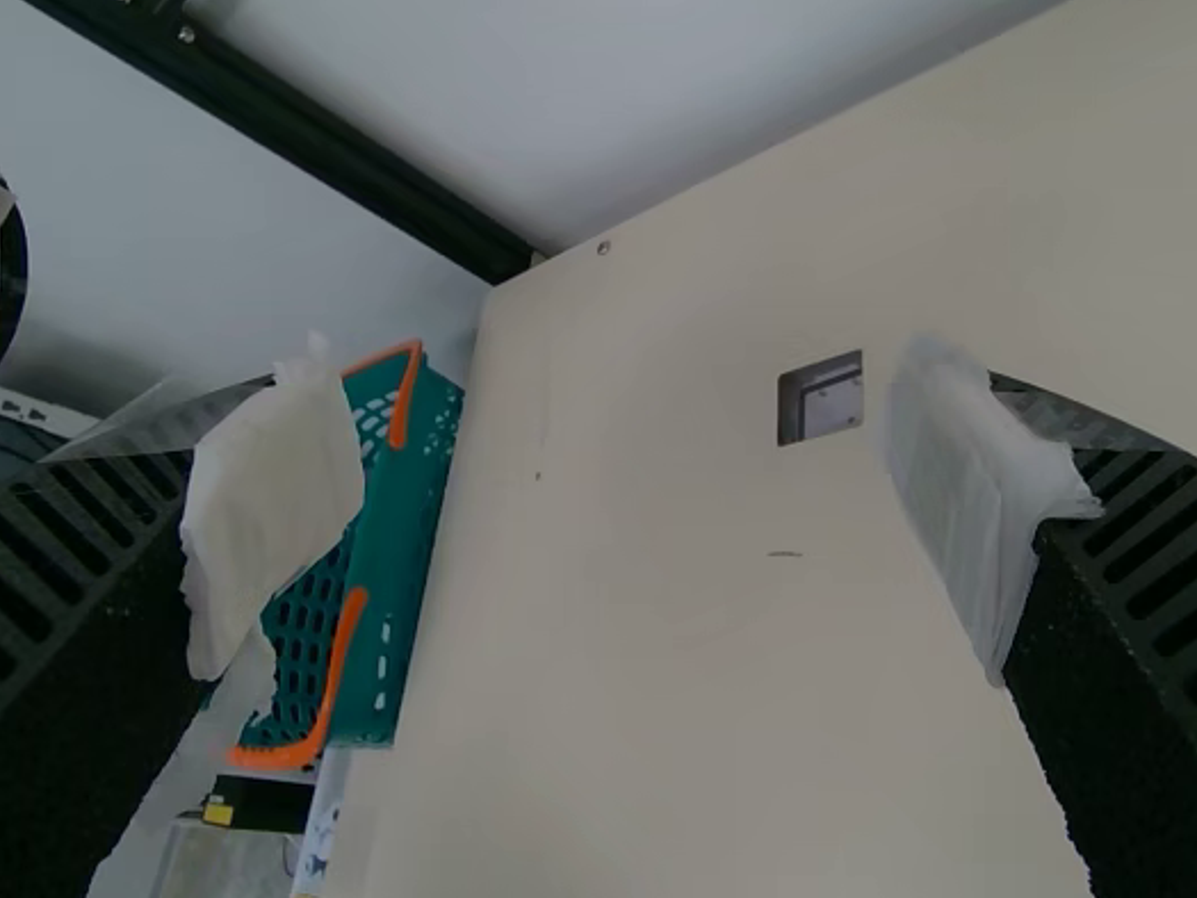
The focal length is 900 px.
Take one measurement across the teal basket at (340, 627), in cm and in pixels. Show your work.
Real span ≈ 38.4 cm
Edges: (309, 765), (398, 349)
Span in the image = √((398 - 309)² + (765 - 349)²) = 425 px
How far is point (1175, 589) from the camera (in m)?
0.076
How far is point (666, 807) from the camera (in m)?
0.512
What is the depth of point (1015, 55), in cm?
54.6
